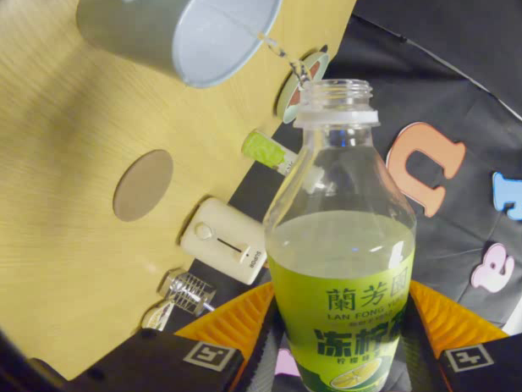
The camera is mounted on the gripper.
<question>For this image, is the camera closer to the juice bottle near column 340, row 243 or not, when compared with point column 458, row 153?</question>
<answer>Yes.</answer>
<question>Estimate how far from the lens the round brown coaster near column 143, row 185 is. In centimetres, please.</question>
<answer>32.7 centimetres.</answer>
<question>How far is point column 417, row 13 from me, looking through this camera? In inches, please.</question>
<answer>24.6 inches.</answer>
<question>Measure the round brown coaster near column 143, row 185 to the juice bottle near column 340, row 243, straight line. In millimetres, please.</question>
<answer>298 millimetres.</answer>
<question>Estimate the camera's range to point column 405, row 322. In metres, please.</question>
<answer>0.106 metres.</answer>
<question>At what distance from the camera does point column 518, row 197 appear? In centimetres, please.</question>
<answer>78.4 centimetres.</answer>
